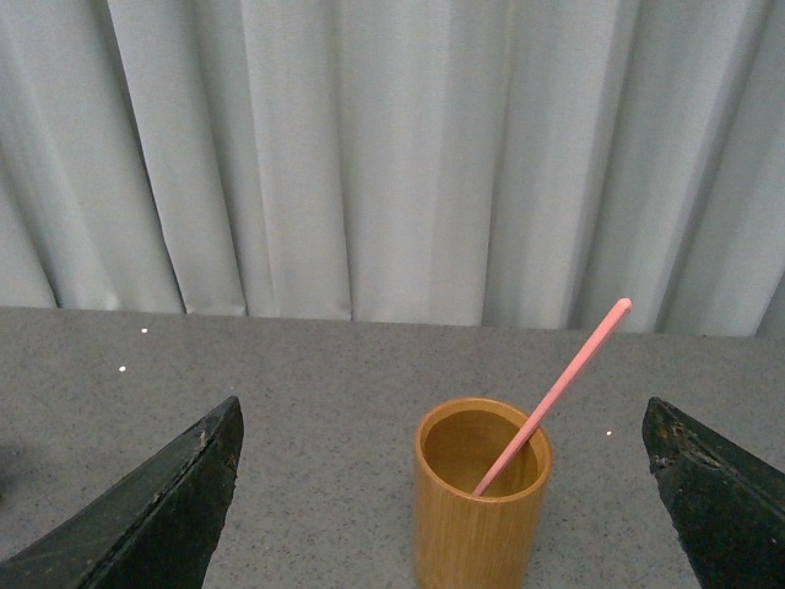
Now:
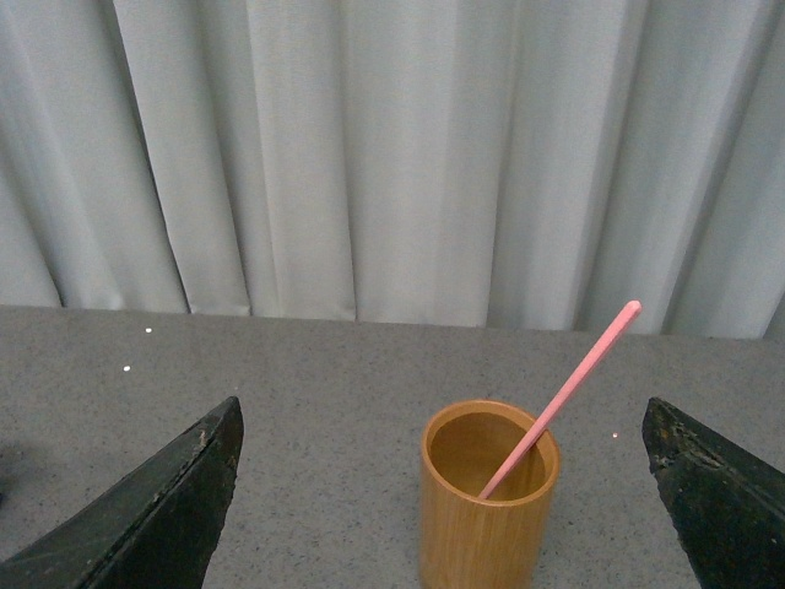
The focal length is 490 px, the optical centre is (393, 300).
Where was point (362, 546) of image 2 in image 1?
[357, 544]
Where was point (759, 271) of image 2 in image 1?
[751, 270]
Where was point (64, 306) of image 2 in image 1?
[59, 306]
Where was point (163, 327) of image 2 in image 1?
[159, 327]
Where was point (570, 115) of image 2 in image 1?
[564, 116]
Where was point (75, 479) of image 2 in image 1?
[71, 479]
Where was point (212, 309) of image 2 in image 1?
[208, 310]
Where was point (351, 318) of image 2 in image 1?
[347, 318]
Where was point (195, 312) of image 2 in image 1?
[191, 312]
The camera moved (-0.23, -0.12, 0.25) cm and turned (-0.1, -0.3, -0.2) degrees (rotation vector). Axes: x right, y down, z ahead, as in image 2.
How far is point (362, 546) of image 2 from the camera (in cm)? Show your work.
Match in image 1: (357, 544)
Lens distortion: small
Corrected for the turn = (357, 544) rotated by (0.1, 0.3, 0.2) degrees = (359, 543)
Parallax in x = 359 − 362 = -3 px, too small to triangulate
Depth ≈ 37.0 cm
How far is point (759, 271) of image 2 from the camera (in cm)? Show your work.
Match in image 1: (751, 270)
Lens distortion: small
Corrected for the turn = (751, 270) rotated by (0.1, 0.3, 0.2) degrees = (755, 270)
Parallax in x = 755 − 759 = -4 px, too small to triangulate
Depth ≈ 57.2 cm
